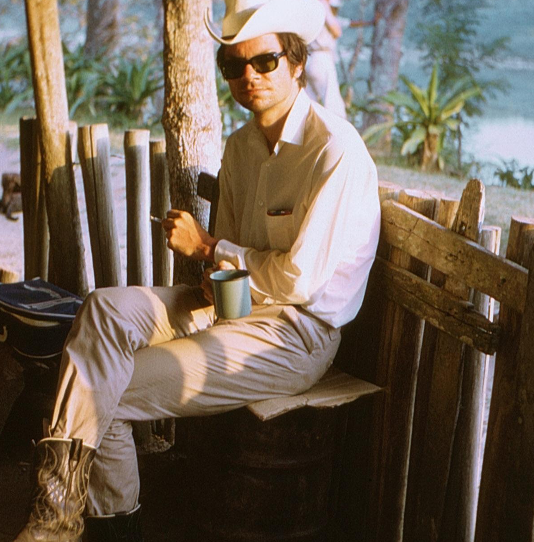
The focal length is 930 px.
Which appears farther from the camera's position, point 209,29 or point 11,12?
point 11,12

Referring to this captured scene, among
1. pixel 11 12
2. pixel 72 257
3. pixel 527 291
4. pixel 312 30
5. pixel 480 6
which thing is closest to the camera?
pixel 527 291

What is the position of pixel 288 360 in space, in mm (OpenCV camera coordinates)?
(67, 279, 2881)

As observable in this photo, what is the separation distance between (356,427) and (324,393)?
1.17 feet

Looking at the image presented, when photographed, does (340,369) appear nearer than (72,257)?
Yes

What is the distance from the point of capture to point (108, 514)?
9.03 ft

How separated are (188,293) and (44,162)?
1580 mm

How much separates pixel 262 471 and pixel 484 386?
734 mm

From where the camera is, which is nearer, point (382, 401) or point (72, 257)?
point (382, 401)

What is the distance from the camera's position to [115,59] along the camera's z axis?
18808mm

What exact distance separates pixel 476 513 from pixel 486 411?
2.56 meters

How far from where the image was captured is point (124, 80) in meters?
13.6

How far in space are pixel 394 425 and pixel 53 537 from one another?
1156 millimetres

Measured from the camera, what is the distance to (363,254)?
2933 mm

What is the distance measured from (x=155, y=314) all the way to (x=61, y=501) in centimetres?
71

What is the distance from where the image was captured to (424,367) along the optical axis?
2.99m

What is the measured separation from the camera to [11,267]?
22.6ft

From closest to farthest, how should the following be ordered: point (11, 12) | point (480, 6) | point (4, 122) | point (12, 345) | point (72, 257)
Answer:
point (12, 345)
point (72, 257)
point (4, 122)
point (480, 6)
point (11, 12)

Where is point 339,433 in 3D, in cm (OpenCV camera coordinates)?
(25, 57, 323)

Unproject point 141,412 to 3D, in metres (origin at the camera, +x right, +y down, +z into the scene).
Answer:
(-0.38, 0.43, 2.79)

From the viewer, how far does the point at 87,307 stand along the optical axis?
286cm

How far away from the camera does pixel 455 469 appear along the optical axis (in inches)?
115

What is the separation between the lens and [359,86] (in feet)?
107
